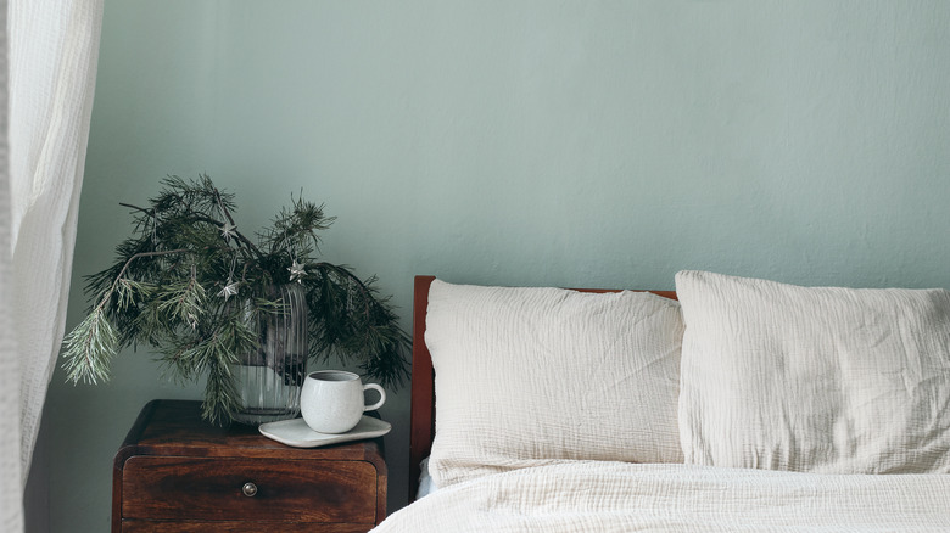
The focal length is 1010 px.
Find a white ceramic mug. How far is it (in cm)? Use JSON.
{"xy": [335, 400], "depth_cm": 149.3}
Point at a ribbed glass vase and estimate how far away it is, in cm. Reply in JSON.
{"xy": [274, 362], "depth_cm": 154.6}
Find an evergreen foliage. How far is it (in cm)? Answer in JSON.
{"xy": [210, 287], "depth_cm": 151.5}
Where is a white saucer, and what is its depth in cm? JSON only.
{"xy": [319, 439], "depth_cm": 147.4}
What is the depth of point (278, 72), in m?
1.69
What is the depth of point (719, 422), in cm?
145.2
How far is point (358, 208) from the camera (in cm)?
172.6
